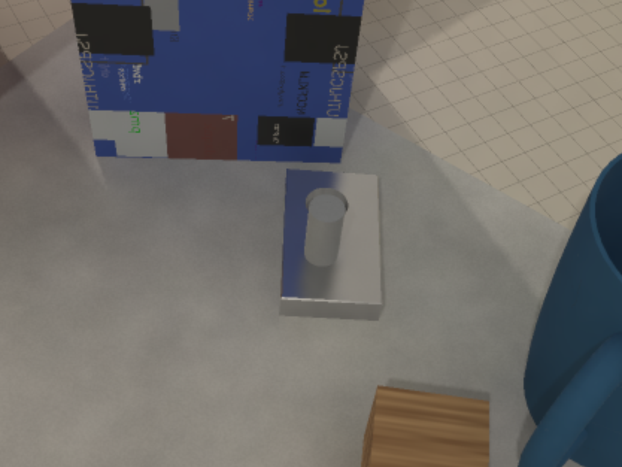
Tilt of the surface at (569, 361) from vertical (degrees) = 3
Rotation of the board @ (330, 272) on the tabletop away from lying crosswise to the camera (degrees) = 89
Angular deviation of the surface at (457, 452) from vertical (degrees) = 90
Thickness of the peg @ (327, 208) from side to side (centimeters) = 1.2
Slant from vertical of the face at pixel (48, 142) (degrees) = 90
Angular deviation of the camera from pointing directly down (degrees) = 39
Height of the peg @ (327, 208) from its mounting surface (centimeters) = 2.5
